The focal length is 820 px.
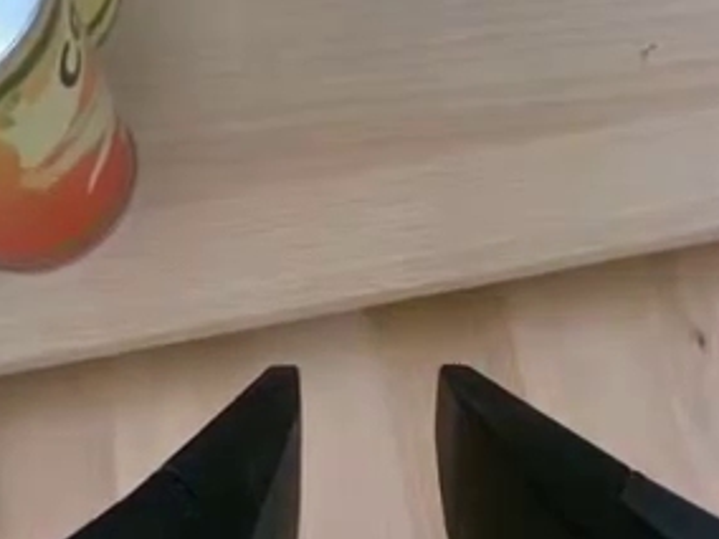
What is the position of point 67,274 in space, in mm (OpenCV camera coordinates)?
(-90, 2, 245)

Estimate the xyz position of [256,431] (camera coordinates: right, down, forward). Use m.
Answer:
(-0.011, 0.017, 0.084)

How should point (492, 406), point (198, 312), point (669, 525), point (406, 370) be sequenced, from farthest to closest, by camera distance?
point (406, 370), point (198, 312), point (492, 406), point (669, 525)

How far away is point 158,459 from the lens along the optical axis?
0.273 metres

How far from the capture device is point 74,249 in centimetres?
24.1

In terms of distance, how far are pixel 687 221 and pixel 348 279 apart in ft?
0.352

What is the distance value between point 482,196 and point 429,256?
0.027m

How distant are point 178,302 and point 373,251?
6.1cm

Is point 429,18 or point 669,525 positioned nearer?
point 669,525

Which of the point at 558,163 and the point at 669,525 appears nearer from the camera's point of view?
the point at 669,525

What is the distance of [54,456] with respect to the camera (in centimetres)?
27.1

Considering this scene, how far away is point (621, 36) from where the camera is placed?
28.4 cm

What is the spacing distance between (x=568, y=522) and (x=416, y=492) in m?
0.214

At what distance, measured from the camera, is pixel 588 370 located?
0.292 metres

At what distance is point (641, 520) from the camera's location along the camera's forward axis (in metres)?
0.068

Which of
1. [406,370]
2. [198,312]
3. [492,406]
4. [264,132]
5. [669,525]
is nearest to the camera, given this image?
[669,525]

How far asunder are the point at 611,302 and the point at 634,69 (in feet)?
0.266

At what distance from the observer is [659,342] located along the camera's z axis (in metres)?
0.297

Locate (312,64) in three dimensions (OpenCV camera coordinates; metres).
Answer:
(-0.016, -0.069, 0.274)

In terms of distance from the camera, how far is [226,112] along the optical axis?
0.876 ft

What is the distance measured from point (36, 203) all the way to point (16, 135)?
0.032 meters

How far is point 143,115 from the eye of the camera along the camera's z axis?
26.5 centimetres
